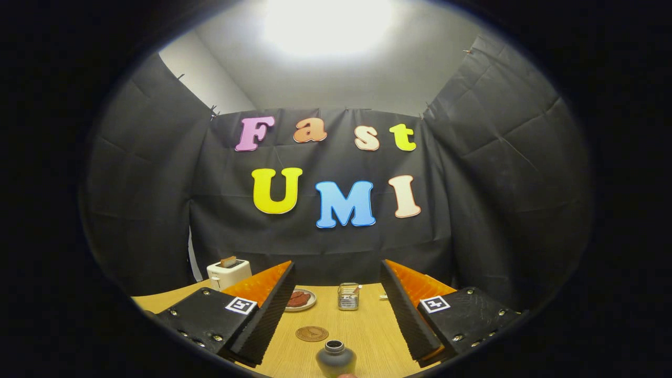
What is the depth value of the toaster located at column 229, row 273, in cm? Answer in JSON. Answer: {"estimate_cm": 48.1}
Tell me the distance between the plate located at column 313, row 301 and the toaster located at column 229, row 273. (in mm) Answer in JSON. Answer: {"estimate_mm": 338}
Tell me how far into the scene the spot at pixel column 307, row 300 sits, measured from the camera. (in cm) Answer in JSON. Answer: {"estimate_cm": 53.2}
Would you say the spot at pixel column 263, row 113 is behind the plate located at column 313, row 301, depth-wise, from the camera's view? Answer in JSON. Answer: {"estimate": true}
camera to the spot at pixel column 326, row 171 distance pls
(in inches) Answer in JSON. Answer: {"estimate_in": 39.8}
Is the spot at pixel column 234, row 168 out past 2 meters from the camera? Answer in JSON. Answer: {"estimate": false}
